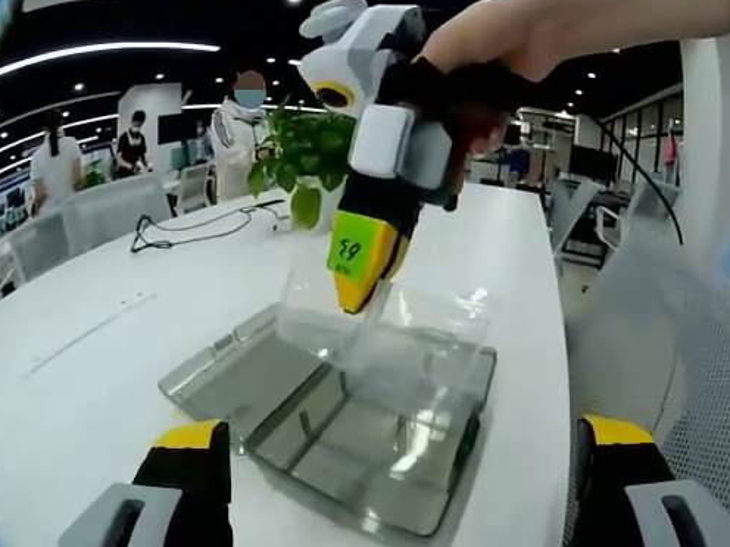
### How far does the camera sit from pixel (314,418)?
20.8 centimetres.

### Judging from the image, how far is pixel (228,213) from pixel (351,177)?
92.1 centimetres.

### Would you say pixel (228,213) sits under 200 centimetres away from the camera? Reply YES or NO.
YES.

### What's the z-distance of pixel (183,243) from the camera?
66.8 centimetres.

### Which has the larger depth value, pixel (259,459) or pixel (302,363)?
Pixel (302,363).

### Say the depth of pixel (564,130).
446.1 centimetres.

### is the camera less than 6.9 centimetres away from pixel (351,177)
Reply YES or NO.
NO.

